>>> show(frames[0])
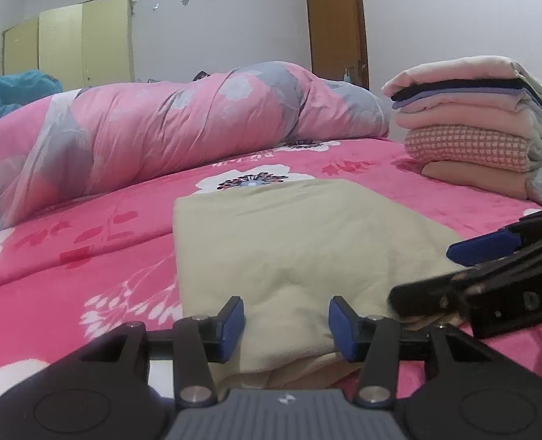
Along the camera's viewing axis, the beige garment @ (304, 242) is 0.195 m out.
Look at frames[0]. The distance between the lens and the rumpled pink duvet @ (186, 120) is 0.673 m.
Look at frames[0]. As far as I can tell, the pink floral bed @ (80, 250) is 0.339 m from the camera.
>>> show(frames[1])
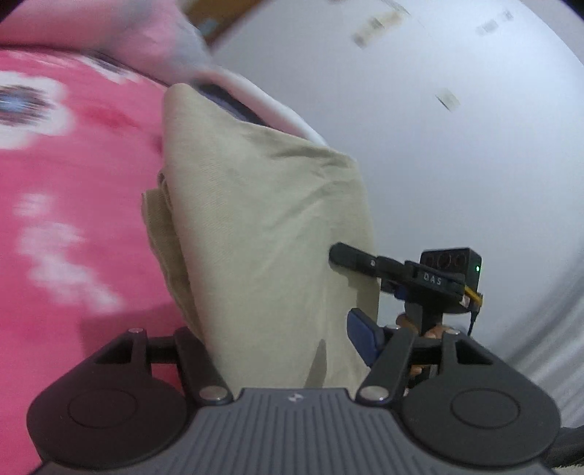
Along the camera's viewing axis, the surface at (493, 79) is 0.979 m out.
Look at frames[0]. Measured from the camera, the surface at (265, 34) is 2.447 m away.
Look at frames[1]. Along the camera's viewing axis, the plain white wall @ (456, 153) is 1.132 m out.
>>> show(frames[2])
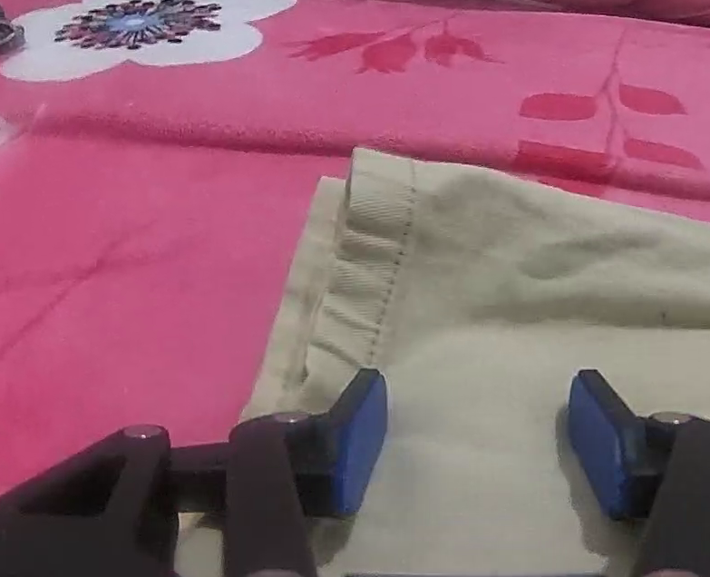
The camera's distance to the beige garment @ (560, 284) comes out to 0.180 m.
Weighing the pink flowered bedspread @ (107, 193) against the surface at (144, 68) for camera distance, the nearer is the pink flowered bedspread @ (107, 193).
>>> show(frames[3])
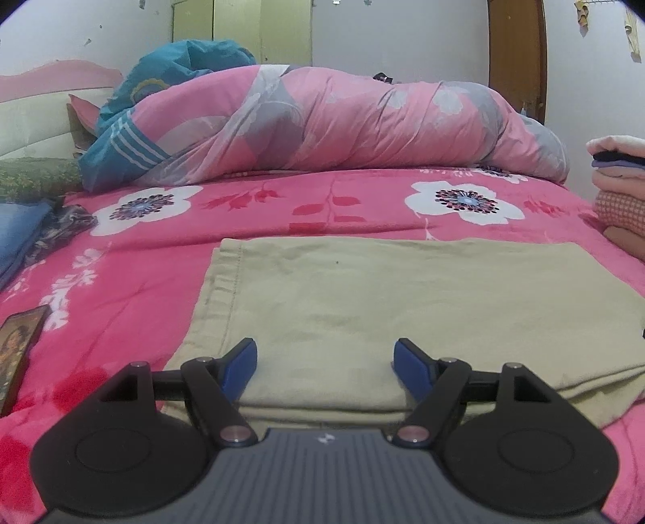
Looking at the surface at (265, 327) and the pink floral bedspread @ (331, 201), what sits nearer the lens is the surface at (265, 327).
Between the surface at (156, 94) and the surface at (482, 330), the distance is 0.742 m.
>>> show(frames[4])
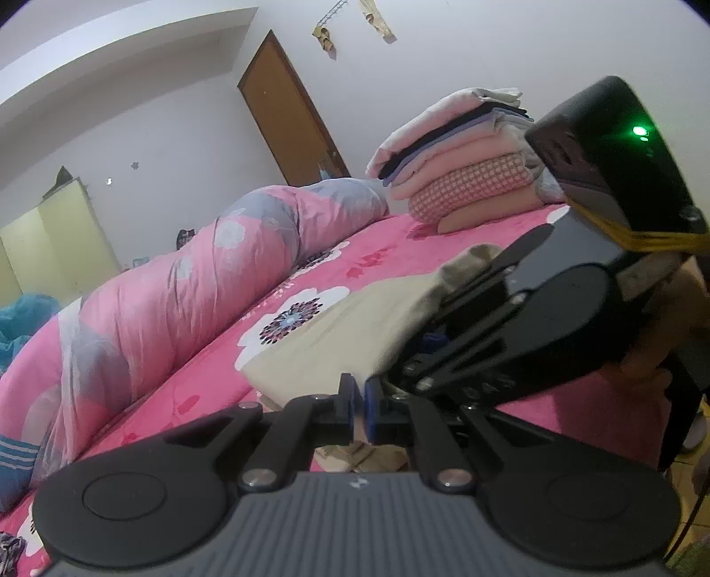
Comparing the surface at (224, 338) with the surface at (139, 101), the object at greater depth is the surface at (139, 101).
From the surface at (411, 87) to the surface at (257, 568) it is 1.844 m.
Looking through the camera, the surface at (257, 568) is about 0.036 m away.
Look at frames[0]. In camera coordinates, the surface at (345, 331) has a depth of 0.104 m.
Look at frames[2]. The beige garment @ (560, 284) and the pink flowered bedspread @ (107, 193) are 0.192 m apart.
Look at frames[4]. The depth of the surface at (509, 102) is 0.505 m.
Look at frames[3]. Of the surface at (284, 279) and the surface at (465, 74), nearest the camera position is the surface at (284, 279).
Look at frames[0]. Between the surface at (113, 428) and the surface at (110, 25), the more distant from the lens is the surface at (110, 25).
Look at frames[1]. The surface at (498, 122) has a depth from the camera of 1.017 m.
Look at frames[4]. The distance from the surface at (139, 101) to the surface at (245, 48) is 1.010 m.
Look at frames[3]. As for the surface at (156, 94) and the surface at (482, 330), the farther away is the surface at (156, 94).
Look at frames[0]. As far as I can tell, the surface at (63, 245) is 0.380 m from the camera.
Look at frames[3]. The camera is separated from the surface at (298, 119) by 0.566 m.
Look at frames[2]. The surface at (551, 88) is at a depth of 0.407 m.
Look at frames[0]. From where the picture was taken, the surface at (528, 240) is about 0.128 m away.
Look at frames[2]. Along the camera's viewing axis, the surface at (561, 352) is 0.170 m out.
